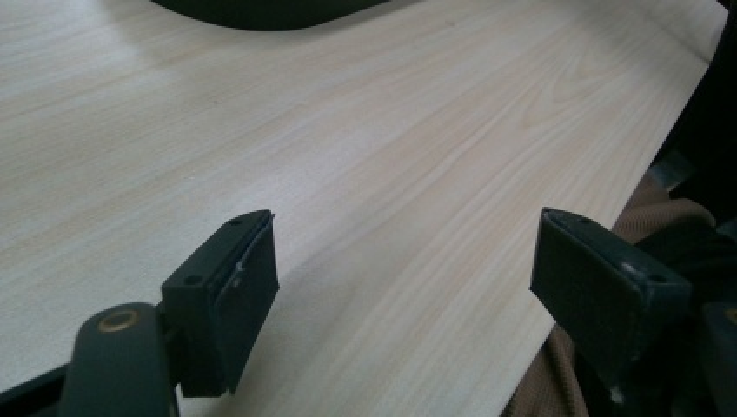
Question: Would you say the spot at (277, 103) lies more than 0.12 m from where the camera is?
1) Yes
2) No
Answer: 1

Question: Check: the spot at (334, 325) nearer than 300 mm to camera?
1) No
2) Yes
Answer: 2

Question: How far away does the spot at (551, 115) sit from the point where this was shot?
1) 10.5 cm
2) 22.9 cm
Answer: 2

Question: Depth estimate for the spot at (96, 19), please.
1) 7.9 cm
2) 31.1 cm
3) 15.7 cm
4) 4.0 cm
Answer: 3

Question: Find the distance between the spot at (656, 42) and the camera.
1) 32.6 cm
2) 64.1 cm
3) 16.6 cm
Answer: 1

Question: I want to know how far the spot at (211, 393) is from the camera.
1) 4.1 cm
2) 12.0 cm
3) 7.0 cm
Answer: 3

